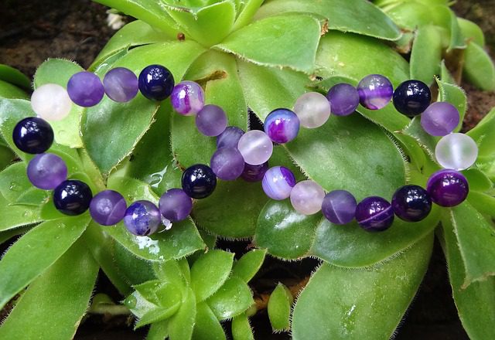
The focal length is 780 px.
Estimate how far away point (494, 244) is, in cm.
15.1
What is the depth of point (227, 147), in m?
0.16
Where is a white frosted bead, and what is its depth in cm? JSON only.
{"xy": [51, 102], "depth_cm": 16.2}
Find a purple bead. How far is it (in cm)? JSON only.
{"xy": [46, 171], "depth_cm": 15.4}
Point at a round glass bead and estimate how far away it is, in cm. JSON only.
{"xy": [32, 135], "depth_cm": 15.3}
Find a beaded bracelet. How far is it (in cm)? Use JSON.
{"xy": [244, 150], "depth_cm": 15.9}
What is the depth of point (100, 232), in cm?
17.0
